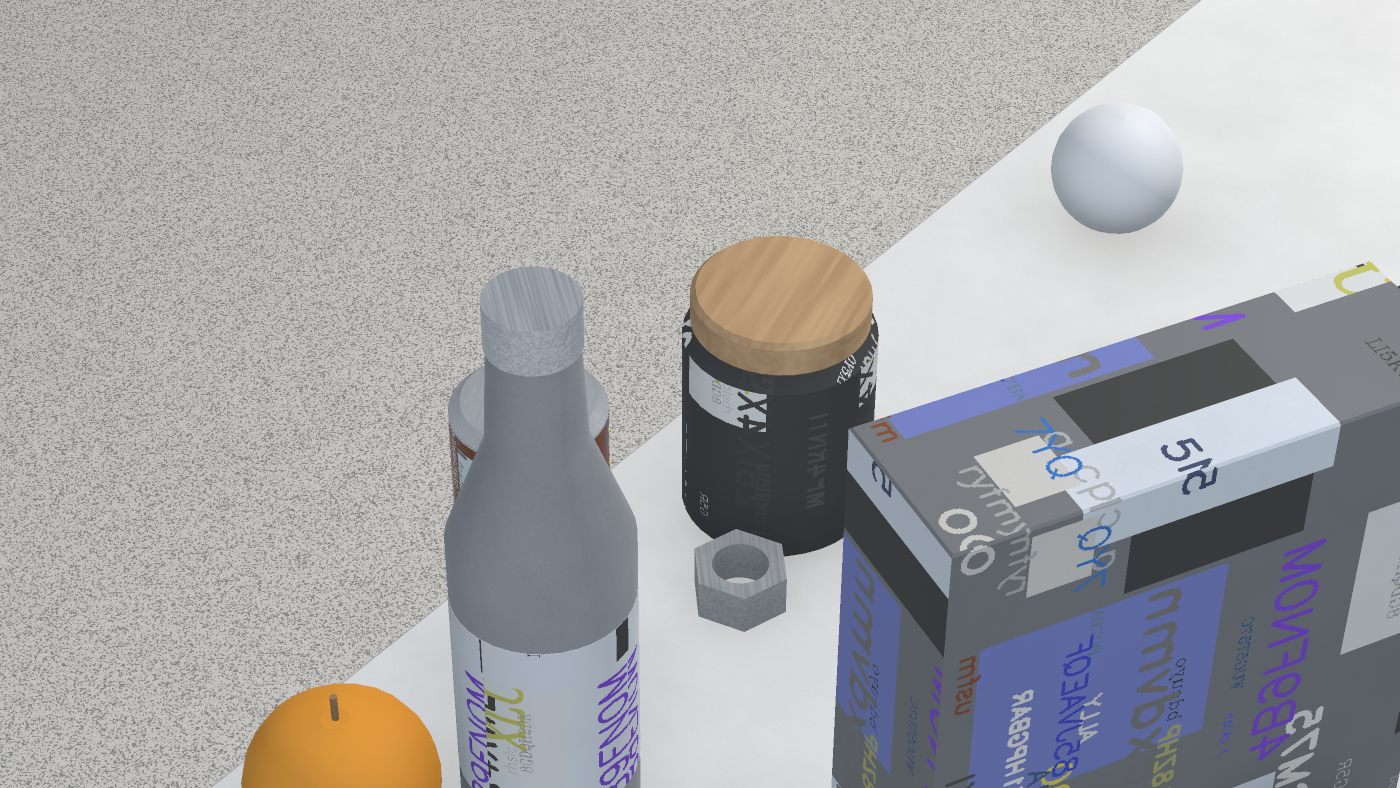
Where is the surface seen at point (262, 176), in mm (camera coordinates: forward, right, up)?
(2330, -336, 167)

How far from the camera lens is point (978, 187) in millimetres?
1309

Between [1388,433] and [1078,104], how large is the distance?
1.672ft

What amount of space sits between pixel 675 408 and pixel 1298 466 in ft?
4.202

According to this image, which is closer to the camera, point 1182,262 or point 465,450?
point 465,450

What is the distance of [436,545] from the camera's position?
2.018 meters

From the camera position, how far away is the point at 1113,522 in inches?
32.89

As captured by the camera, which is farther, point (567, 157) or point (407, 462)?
point (567, 157)

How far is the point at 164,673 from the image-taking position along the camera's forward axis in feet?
6.322

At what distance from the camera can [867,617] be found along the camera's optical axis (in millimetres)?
881

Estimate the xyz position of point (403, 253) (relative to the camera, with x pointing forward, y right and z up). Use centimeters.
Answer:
(225.8, -22.0, 10.4)

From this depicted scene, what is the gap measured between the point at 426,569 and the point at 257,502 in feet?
0.442

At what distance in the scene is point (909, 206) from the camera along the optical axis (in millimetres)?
2305

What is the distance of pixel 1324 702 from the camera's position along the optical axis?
0.937 metres

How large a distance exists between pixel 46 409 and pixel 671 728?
45.27 inches

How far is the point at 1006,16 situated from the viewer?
2503mm

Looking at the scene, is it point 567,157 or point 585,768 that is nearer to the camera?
point 585,768

